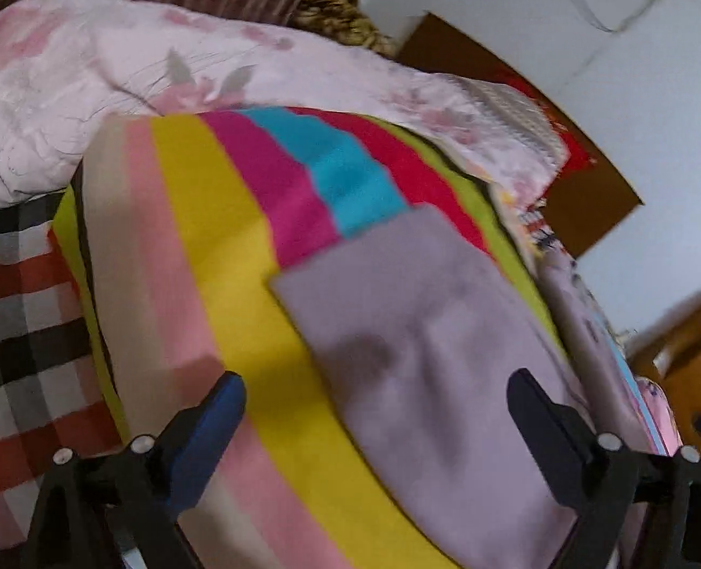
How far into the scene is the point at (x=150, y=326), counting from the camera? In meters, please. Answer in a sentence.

Relative to the camera, the point at (x=150, y=326) sits at a depth of 0.131 m.

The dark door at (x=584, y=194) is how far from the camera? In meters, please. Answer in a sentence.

The depth at the dark door at (x=584, y=194) is 1.179 m.

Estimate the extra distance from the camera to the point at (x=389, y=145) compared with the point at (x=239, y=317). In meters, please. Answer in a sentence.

The front-to-back separation from the point at (x=239, y=317) back to the point at (x=389, y=145) is 0.132 m.

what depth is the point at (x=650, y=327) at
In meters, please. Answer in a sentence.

From the viewpoint of this photo, the point at (x=650, y=327) is 1.107 m away.

